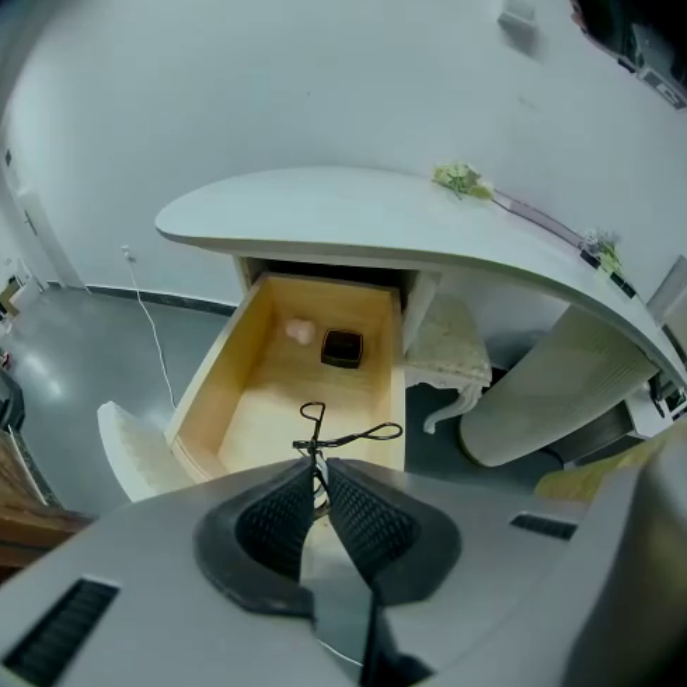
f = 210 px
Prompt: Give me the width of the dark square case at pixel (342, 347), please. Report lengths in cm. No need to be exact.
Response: Approximately 6 cm

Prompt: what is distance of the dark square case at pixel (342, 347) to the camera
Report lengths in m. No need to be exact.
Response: Approximately 0.34 m

